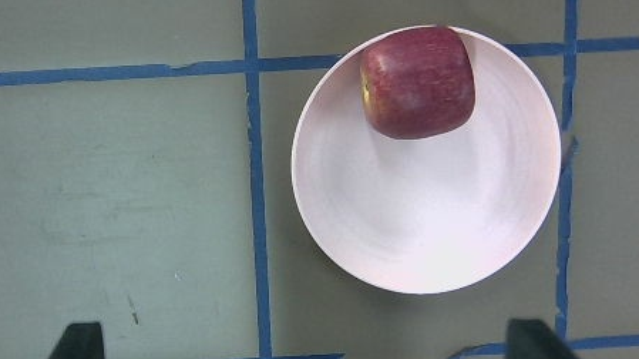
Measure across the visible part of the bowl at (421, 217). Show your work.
Physical size ≈ 19.6 cm
Edges: (292, 160), (560, 160)
Apparent size = 560 − 292 = 268 px
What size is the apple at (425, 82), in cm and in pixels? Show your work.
Physical size ≈ 7.0 cm
Edges: (362, 90), (473, 76)
Apparent size = √((473 − 362)² + (90 − 76)²) = 112 px
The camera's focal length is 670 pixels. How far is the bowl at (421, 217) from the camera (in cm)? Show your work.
Depth = focal length × physical size / apparent size = 670 × 19.6 / 268 = 49.0 cm
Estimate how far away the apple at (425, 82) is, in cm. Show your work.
Depth = focal length × physical size / apparent size = 670 × 7.0 / 112 = 41.9 cm
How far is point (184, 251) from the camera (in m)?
0.522
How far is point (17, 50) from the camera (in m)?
0.493
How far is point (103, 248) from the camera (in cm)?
52.0
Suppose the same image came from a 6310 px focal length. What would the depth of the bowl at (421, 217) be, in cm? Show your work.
Depth = focal length × physical size / apparent size = 6310 × 19.6 / 268 = 461.5 cm
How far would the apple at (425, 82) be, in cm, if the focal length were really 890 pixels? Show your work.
Depth = focal length × physical size / apparent size = 890 × 7.0 / 112 = 55.6 cm
